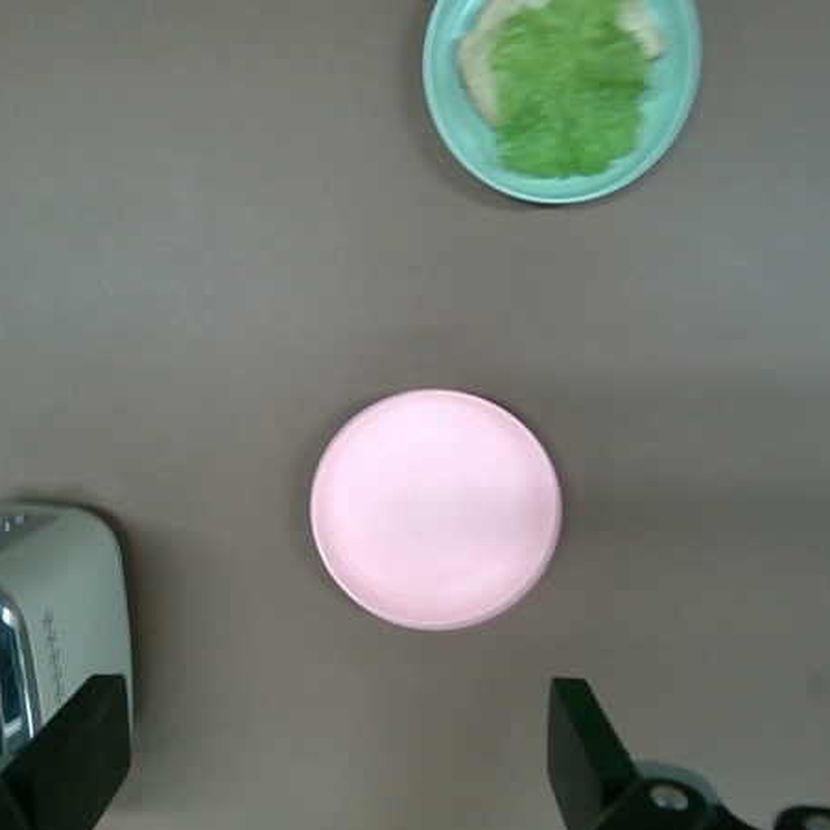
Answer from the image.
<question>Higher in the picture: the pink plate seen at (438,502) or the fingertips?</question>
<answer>The pink plate seen at (438,502).</answer>
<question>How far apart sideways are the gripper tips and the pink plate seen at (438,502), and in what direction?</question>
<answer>Right 54 mm.</answer>
